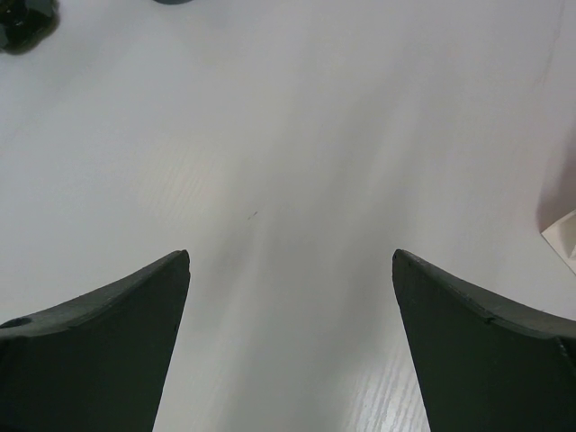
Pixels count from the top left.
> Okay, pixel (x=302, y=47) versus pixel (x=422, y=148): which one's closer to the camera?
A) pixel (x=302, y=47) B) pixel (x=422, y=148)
B)
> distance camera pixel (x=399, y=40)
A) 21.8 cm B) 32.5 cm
B)
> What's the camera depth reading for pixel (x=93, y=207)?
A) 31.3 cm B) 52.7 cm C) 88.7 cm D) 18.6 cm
A)
